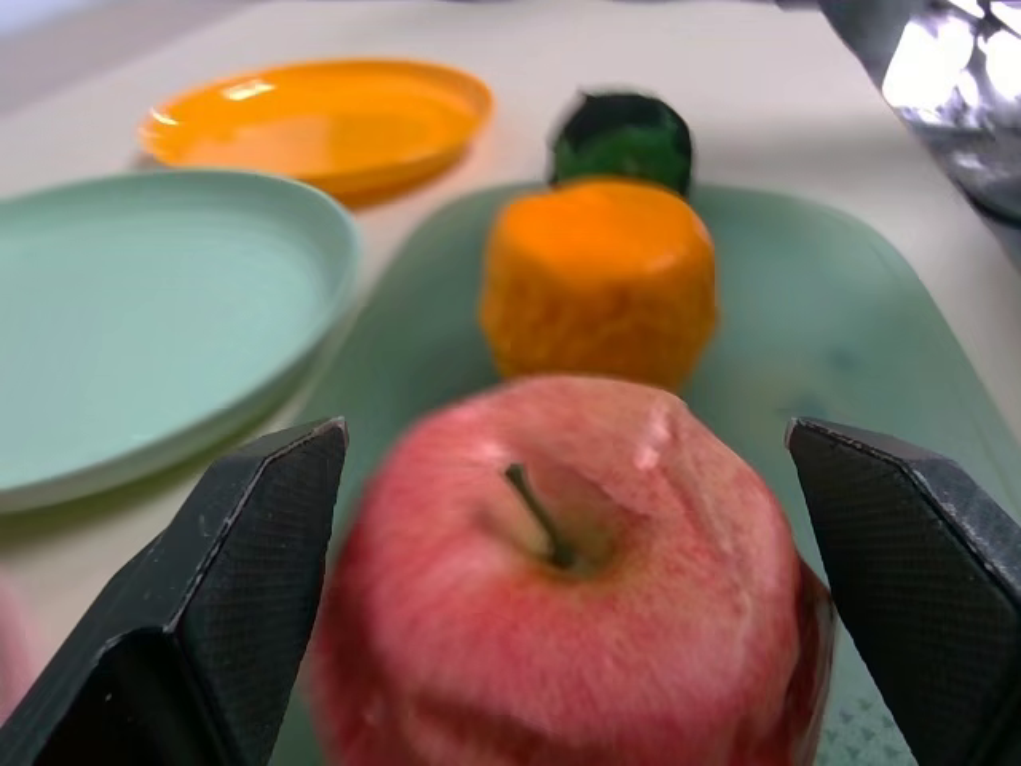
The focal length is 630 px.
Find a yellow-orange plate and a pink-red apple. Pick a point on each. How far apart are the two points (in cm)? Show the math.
Yellow-orange plate: pixel (417, 131), depth ≈ 37.5 cm
Pink-red apple: pixel (568, 583), depth ≈ 7.8 cm
Gap across the image ≈ 18.8 cm
Depth gap = 37.5 - 7.8 = 29.7 cm
Distance = √(gap across the image² + depth gap²) = √(18.8² + 29.7²) = 35.2 cm
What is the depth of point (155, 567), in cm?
6.1
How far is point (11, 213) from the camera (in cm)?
26.3
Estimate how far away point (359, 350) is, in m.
0.21
